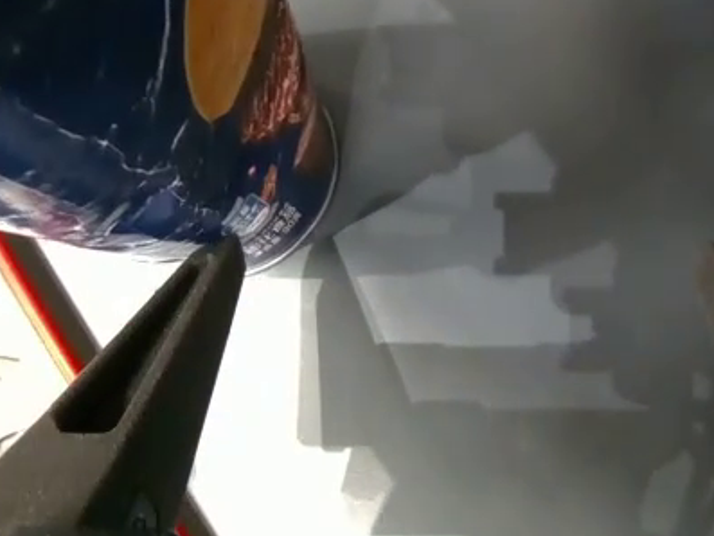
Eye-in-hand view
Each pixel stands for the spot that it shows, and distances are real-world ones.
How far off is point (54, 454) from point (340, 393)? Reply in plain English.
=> Around 4.2 inches.
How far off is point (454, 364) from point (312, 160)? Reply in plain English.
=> Around 2.9 inches.
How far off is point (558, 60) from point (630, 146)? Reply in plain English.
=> Around 1.5 inches.
